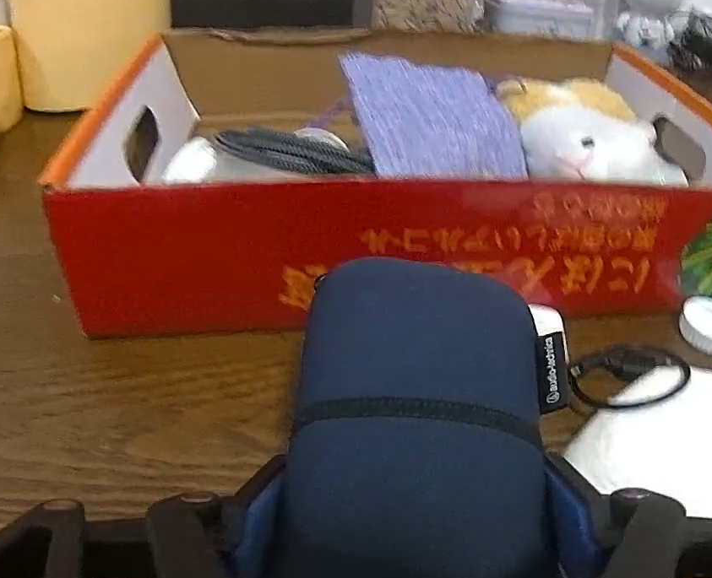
> How far from the camera would you say the surface at (65, 347) is?
24.7 centimeters
> What's the z-distance of the surface at (133, 118) from the camera?
31.0 centimeters
> How much distance separates the camera from the surface at (162, 359)?
24.3 centimeters
> Estimate the camera's range to the surface at (297, 577).
10.9 centimeters
> Given the surface at (286, 356) and the surface at (571, 510), return the one farther from the camera.
the surface at (286, 356)
> How far back from the lens is the surface at (264, 24)?
57.3 centimeters
